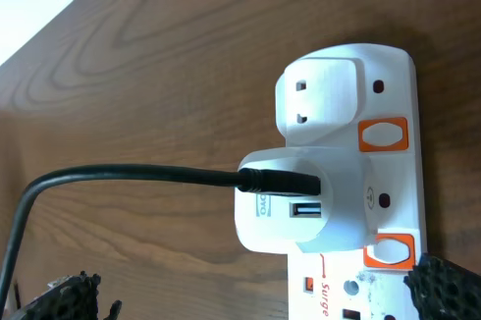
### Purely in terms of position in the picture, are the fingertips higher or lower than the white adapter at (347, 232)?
lower

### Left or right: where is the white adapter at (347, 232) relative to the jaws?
right

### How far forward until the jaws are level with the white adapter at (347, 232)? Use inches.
1.4

